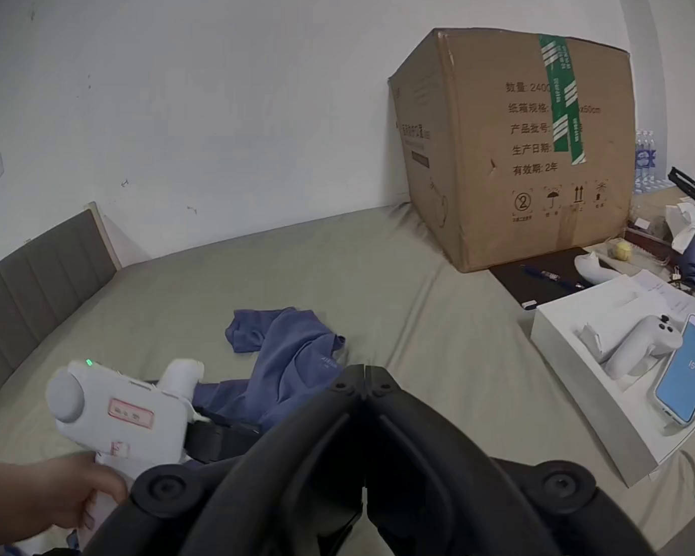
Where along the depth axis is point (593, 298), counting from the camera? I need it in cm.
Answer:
Approximately 32.0 cm.
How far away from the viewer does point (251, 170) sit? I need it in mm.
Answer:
Approximately 1047 mm.
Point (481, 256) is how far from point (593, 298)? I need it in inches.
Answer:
Somewhere around 10.6 in.
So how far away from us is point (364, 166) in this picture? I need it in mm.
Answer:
1051 mm.
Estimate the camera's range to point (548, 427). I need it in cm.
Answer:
I'd say 25.3 cm.
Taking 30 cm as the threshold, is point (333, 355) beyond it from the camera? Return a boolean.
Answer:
true
